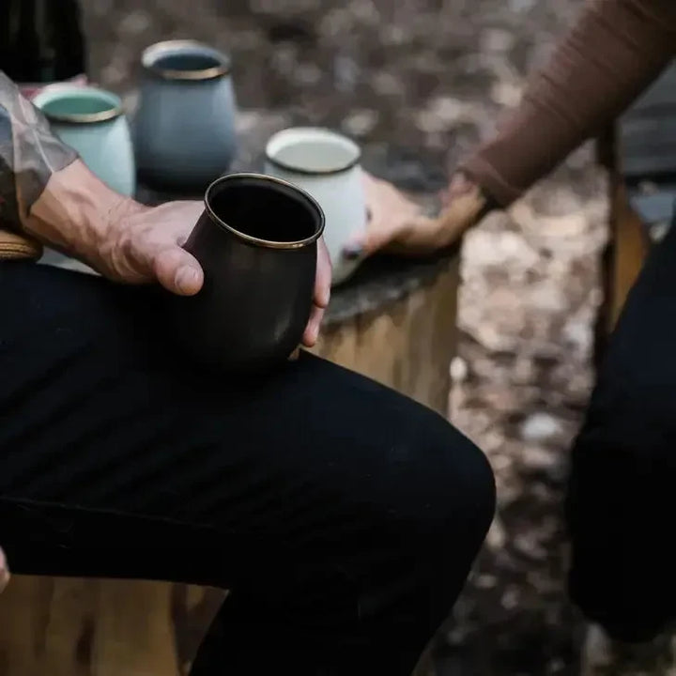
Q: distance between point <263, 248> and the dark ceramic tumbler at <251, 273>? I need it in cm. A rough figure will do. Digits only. 2
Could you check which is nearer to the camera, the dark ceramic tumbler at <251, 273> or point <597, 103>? dark ceramic tumbler at <251, 273>
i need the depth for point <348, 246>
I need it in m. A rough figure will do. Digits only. 1.37
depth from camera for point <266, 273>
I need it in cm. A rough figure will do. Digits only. 110
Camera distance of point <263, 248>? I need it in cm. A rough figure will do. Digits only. 109
